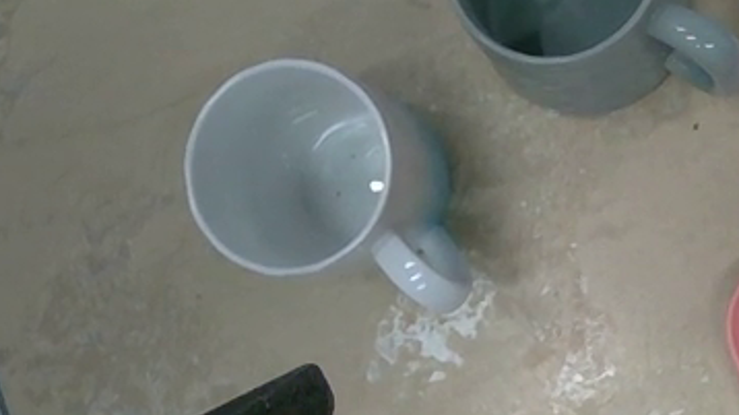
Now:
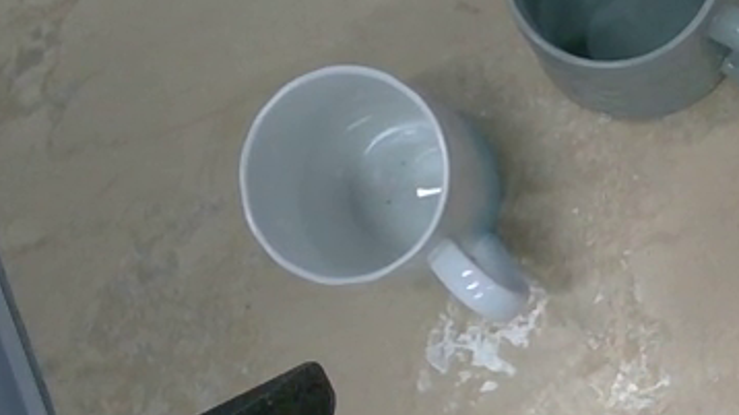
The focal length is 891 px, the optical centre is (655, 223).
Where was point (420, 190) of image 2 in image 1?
[373, 184]
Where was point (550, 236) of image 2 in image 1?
[498, 229]
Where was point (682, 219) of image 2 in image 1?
[627, 213]
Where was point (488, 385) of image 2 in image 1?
[436, 375]
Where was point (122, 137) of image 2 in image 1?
[74, 128]
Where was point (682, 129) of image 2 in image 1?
[628, 124]
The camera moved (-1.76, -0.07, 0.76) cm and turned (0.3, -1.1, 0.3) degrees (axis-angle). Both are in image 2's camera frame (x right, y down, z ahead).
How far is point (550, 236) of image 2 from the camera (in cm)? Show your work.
Match in image 1: (498, 229)
Lens distortion: small
Corrected for the turn = (498, 229) rotated by (-0.3, 1.1, -0.3) degrees = (516, 234)
Shift in x = 516 - 550 = -34 px
Pixels from centre = 516 - 655 = -139 px
Depth = (focal length * move right - pixels from centre * move ahead) / shift = (891 * (-1.76) - (-139) * 0.76) / (-34) = (-1568.16 - (-105.64)) / (-34) = -1462.52 / (-34) = 43.0 cm
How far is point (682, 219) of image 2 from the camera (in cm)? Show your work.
Match in image 1: (627, 213)
Lens distortion: small
Corrected for the turn = (627, 213) rotated by (-0.3, 1.1, -0.3) degrees = (644, 218)
Shift in x = 644 - 682 = -38 px
Pixels from centre = 644 - 655 = -11 px
Depth = (focal length * move right - pixels from centre * move ahead) / shift = (891 * (-1.76) - (-11) * 0.76) / (-38) = (-1568.16 - (-8.36)) / (-38) = -1559.8 / (-38) = 41.0 cm
